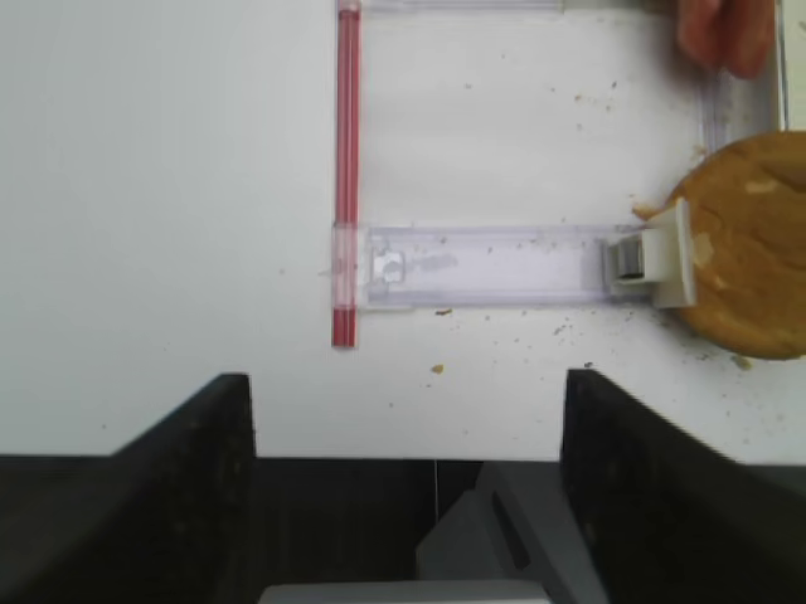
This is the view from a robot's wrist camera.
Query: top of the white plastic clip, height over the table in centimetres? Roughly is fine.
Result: 5 cm
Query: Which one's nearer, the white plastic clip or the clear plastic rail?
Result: the white plastic clip
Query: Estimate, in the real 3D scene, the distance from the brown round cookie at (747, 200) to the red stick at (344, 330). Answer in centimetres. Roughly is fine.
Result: 17 cm
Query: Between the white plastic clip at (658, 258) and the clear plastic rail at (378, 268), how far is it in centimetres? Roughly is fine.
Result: 12 cm
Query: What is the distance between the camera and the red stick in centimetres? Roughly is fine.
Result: 28 cm
